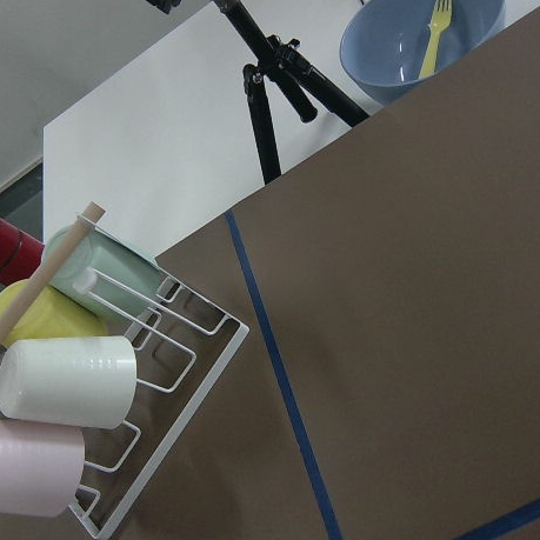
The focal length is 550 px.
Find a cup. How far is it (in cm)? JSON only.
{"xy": [2, 466], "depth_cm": 38.9}
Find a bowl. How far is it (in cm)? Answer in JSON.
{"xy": [385, 39], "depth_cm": 69.5}
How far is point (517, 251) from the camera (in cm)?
43.3
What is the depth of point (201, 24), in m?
1.07
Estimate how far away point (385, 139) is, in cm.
55.4
